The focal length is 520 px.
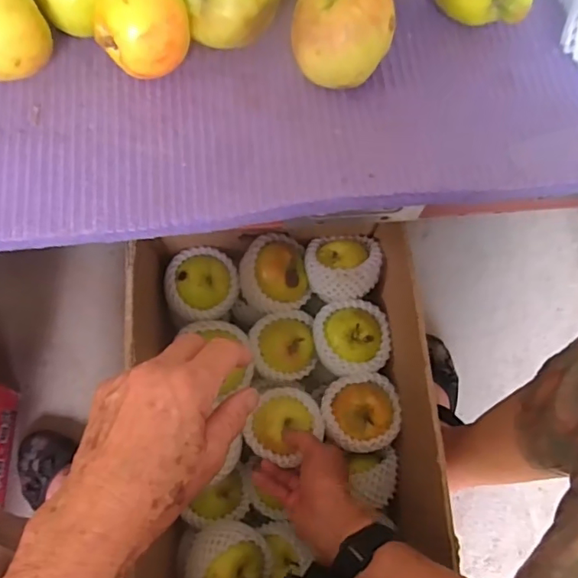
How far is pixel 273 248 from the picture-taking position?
0.575m

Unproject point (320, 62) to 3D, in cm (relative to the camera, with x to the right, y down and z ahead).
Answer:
(1.9, -13.5, 32.3)

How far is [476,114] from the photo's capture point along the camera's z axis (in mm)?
351

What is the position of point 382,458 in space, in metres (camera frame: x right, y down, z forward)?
(0.104, 0.189, 0.571)

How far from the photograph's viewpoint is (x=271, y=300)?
57.3cm

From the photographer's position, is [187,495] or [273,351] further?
[273,351]

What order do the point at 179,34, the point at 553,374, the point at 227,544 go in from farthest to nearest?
1. the point at 227,544
2. the point at 553,374
3. the point at 179,34

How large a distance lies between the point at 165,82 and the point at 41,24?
0.076 metres

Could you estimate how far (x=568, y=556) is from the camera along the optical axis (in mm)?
333

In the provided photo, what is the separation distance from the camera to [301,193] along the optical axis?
0.318 m

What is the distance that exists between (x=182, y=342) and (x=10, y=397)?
47.8cm

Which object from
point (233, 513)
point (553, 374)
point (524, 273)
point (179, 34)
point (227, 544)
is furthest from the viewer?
point (524, 273)

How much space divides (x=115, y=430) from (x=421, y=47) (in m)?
0.319

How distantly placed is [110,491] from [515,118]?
0.326 m

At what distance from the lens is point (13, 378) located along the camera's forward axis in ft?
2.212

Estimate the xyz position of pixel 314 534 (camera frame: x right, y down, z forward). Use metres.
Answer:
(0.021, 0.206, 0.425)

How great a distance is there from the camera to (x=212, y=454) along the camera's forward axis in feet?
0.884

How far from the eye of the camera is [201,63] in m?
0.357

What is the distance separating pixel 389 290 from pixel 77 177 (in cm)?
35.0

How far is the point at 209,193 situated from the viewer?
32.5cm

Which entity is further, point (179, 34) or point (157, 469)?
point (179, 34)

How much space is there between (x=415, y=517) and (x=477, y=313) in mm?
352
